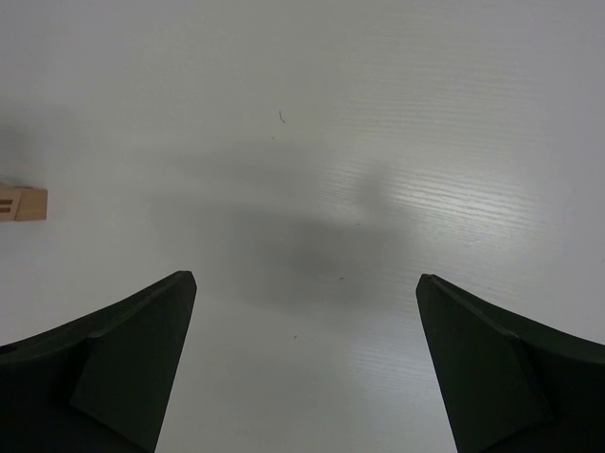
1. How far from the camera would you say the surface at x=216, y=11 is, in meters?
0.321m.
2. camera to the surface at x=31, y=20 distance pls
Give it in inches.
14.0in.
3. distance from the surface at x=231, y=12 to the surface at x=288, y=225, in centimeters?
18.7cm.
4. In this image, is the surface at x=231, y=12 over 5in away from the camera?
Yes.
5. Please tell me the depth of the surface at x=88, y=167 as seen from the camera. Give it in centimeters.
35.5cm.
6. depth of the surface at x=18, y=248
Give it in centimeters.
37.7cm.
